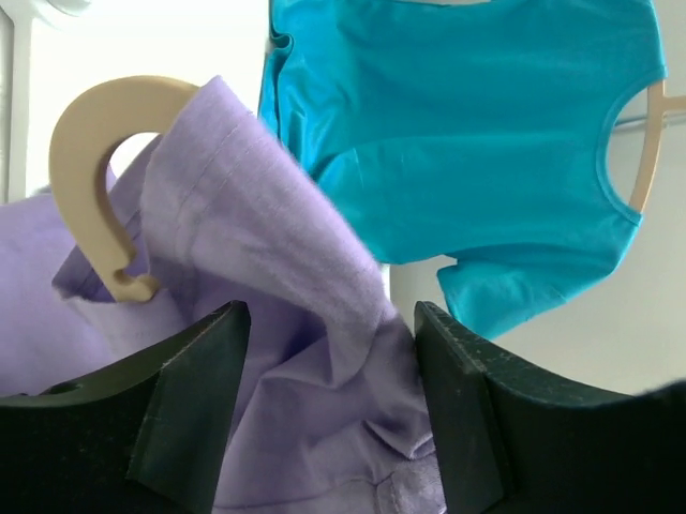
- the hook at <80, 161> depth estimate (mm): 121
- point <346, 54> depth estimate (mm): 606
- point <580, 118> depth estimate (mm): 511
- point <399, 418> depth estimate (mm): 139
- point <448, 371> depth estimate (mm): 104
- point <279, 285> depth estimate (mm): 125
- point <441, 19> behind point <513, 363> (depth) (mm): 475
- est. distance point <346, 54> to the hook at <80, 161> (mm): 562
